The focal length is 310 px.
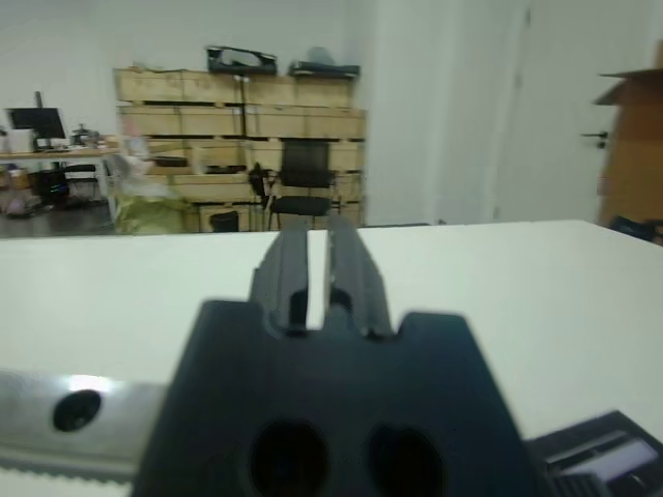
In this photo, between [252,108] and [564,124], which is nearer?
[564,124]

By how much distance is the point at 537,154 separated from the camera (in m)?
2.613

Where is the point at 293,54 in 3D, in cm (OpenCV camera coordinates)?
(-23.7, -205.8, 319.5)

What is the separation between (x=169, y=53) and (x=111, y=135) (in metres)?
1.085

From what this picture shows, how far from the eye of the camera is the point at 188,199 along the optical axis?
2883mm

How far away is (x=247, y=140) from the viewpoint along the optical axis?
118.63 inches

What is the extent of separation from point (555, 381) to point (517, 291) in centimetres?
19.0

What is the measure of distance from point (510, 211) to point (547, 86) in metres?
1.080

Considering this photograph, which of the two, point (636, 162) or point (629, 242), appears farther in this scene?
point (636, 162)

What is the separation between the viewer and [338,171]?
10.537 ft

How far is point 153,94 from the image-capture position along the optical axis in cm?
283.3

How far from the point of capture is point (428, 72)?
2.814m

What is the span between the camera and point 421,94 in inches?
113.14

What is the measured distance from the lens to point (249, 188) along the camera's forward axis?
2997 mm

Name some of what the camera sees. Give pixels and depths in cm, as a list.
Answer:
- lid [610, 461]: 19.2 cm

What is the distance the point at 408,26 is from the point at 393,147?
102.0 centimetres

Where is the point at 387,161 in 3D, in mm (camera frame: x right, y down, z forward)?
(719, -899, 3066)

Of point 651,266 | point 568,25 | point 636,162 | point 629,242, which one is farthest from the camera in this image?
point 568,25
